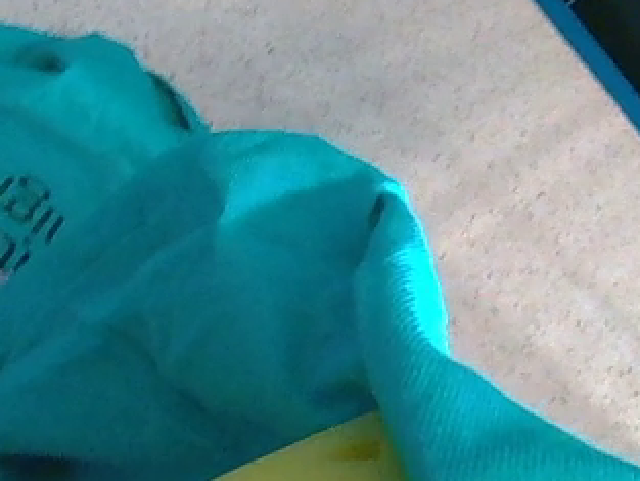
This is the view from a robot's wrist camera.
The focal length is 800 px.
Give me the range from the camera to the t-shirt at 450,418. 0.077 meters.
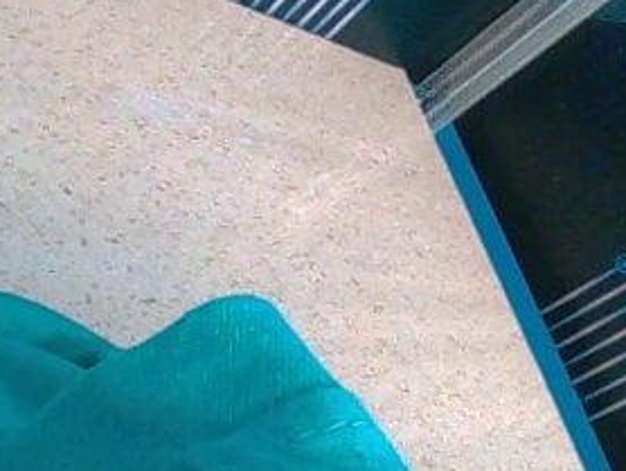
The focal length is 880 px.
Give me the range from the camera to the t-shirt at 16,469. 0.104 meters.
